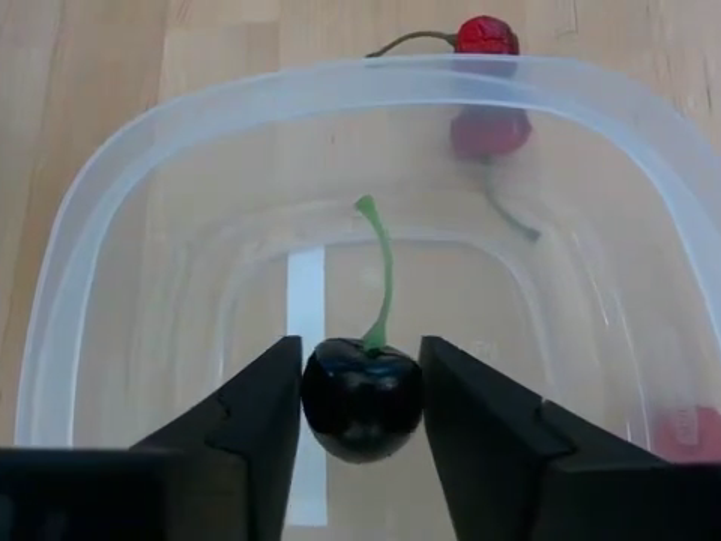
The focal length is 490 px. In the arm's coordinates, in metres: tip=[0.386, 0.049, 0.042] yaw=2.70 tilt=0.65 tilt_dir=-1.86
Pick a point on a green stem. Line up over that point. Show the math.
Green stem: pixel (388, 278)
Going straight down, the gripper lands at: (363, 360)
Gap right in the picture ≈ 0.007 m
Gap up in the picture ≈ 0.029 m
Picture right, in the arm's axes = (cos(yaw), sin(yaw)) = (cos(2.70), sin(2.70)) = (-0.904, 0.427)
Picture up, in the arm's axes = (-sin(yaw), cos(yaw)) = (-0.427, -0.904)
Move = gap right × picture right + gap up × picture up = 0.007 × (-0.904, 0.427) + 0.029 × (-0.427, -0.904) = (-0.019, -0.023) m
Target = tip + move = (0.386, 0.049) + (-0.019, -0.023) = (0.367, 0.026) m
Distance to move = √((-0.019)² + (-0.023)²) = 0.030 m
Lined up before the move (within 0.02 m)? 0.030 ≥ 0.02, so no
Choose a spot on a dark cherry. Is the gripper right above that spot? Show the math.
Dark cherry: pixel (361, 398)
Going straight down, the gripper lands at: (363, 360)
Gap right in the picture ≈ 0.001 m
Gap up in the picture ≈ -0.009 m
Picture right, in the arm's axes = (cos(yaw), sin(yaw)) = (cos(2.70), sin(2.70)) = (-0.904, 0.427)
Picture up, in the arm's axes = (-sin(yaw), cos(yaw)) = (-0.427, -0.904)
Move = gap right × picture right + gap up × picture up = 0.001 × (-0.904, 0.427) + (-0.009) × (-0.427, -0.904) = (0.003, 0.009) m
Target = tip + move = (0.386, 0.049) + (0.003, 0.009) = (0.389, 0.058) m
Distance to move = √(0.003² + 0.009²) = 0.009 m
Lined up (within 0.02 m)? 0.009 < 0.02, so yes
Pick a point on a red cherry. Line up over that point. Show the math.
Red cherry: pixel (485, 35)
Going straight down, the gripper lands at: (363, 360)
Gap right in the picture ≈ 0.045 m
Gap up in the picture ≈ 0.114 m
Picture right, in the arm's axes = (cos(yaw), sin(yaw)) = (cos(2.70), sin(2.70)) = (-0.904, 0.427)
Picture up, in the arm's axes = (-sin(yaw), cos(yaw)) = (-0.427, -0.904)
Move = gap right × picture right + gap up × picture up = 0.045 × (-0.904, 0.427) + 0.114 × (-0.427, -0.904) = (-0.089, -0.084) m
Target = tip + move = (0.386, 0.049) + (-0.089, -0.084) = (0.297, -0.035) m
Distance to move = √((-0.089)² + (-0.084)²) = 0.122 m
Lined up before the move (within 0.02 m)? 0.122 ≥ 0.02, so no
